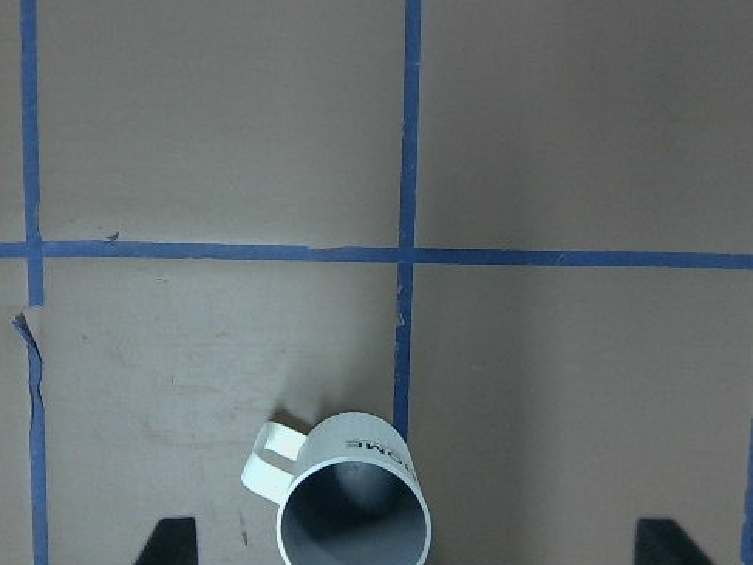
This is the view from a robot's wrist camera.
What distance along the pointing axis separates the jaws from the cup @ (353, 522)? About 11.7 inches.
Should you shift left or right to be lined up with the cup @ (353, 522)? Left.
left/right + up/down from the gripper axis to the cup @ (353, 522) Left by 0.5 inches and down by 5.3 inches.
